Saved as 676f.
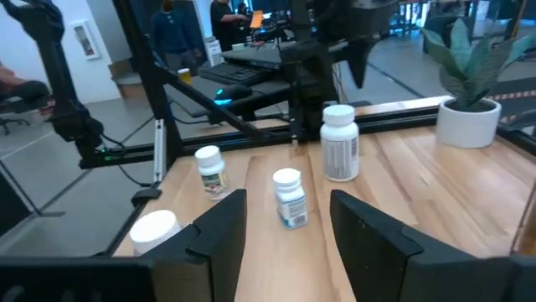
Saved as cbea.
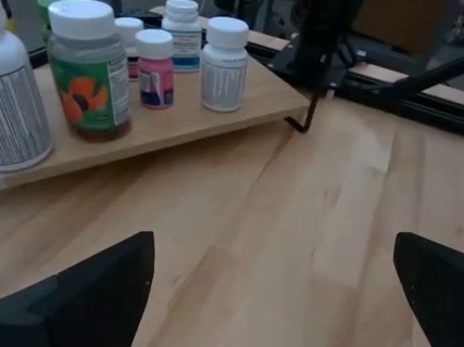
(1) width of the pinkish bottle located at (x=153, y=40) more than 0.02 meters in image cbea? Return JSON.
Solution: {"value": true}
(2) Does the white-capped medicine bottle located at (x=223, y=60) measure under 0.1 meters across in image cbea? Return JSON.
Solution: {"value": true}
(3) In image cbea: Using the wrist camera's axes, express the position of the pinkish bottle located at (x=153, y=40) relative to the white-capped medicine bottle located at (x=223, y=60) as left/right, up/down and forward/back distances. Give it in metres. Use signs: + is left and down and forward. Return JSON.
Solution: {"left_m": 0.069, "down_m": -0.012, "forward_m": -0.022}
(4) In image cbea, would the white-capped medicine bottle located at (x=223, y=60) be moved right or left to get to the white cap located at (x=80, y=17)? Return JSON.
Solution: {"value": "left"}
